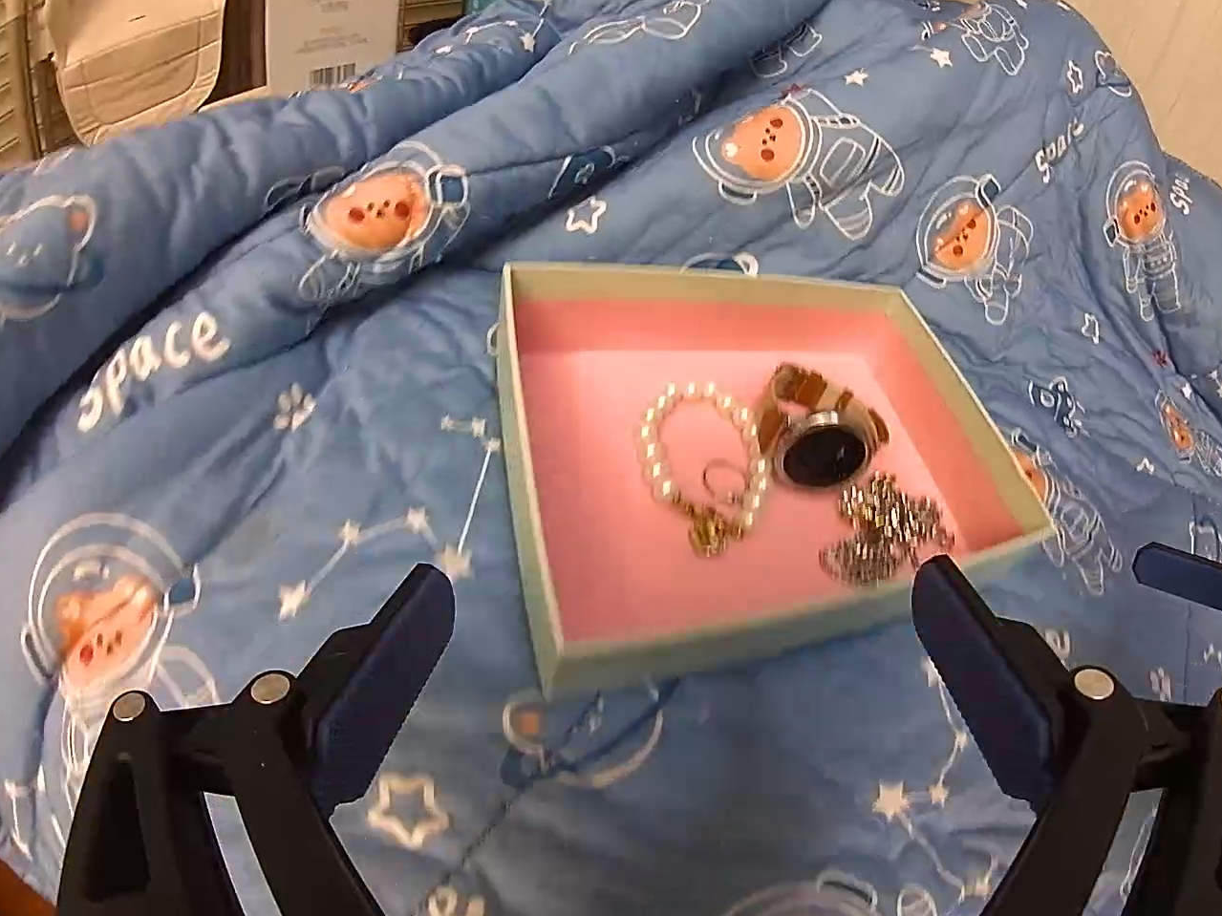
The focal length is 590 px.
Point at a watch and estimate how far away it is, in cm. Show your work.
Position in the image: (821, 446)
Opposite edges: (758, 404), (869, 465)
Span in pixels = sqrt((869 - 758)^2 + (465 - 404)^2) = 127 px
Real span: about 5.2 cm
Depth = focal length * real span / span in pixels = 590 * 5.2 / 127 = 24.2 cm
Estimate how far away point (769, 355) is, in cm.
29.5
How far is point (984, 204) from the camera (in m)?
0.326
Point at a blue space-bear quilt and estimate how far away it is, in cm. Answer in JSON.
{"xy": [210, 369], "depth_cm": 16.4}
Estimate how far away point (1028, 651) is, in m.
0.072
